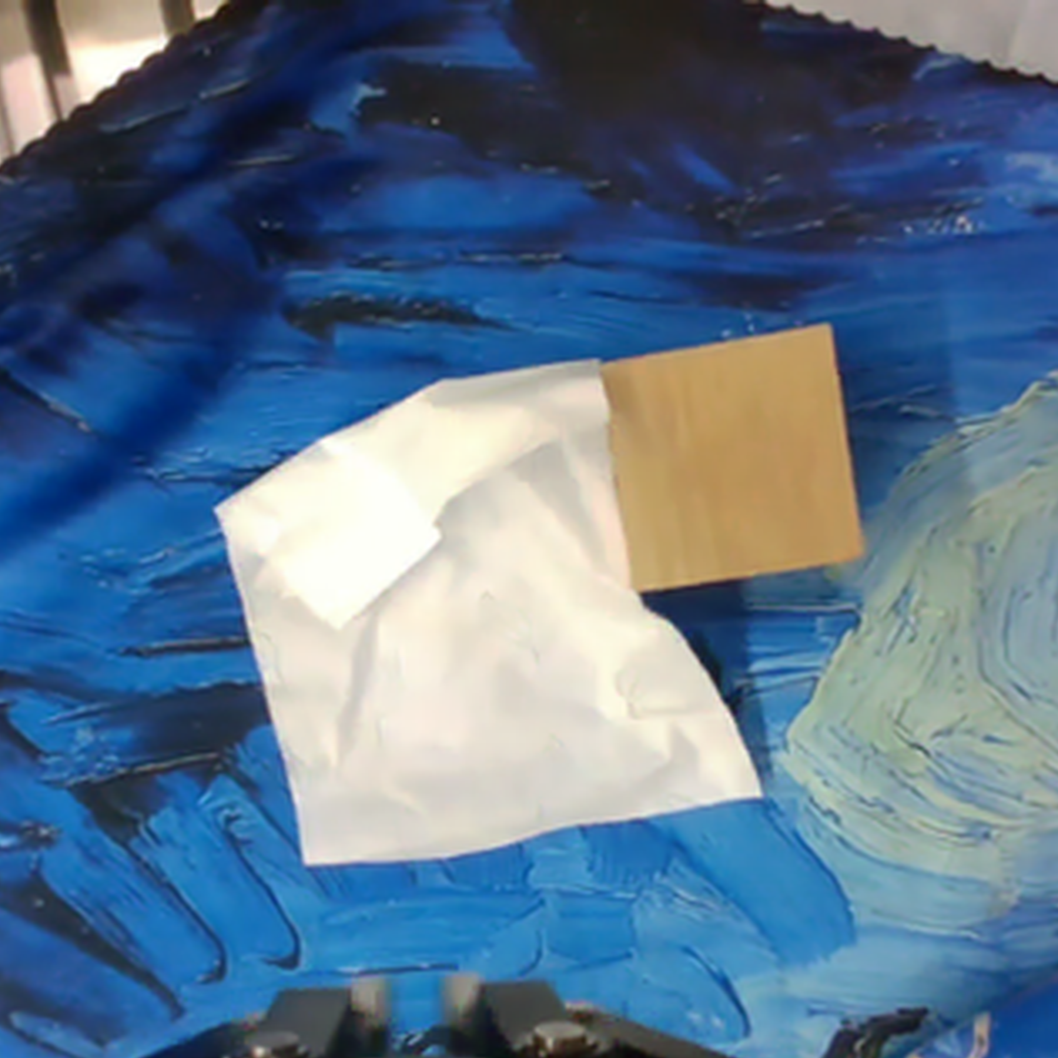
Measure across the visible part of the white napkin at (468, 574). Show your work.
True size ≈ 13.5 cm
Edges: (423, 394), (535, 835)
Size in the image = √((535 − 423)² + (835 − 394)²) = 455 px
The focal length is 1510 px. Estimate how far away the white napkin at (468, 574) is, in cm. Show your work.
Distance = focal length × true size / size in the image = 1510 × 13.5 / 455 = 44.8 cm
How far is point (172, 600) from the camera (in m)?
0.456
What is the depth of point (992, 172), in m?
0.420
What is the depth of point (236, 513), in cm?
44.6
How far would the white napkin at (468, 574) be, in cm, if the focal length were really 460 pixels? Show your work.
Distance = focal length × true size / size in the image = 460 × 13.5 / 455 = 13.6 cm
